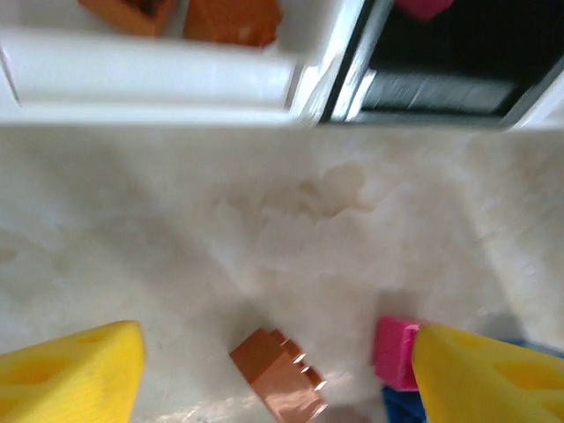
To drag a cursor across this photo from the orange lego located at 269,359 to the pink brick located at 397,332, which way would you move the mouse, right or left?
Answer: right
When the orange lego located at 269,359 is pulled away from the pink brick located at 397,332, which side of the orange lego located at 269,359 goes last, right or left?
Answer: right
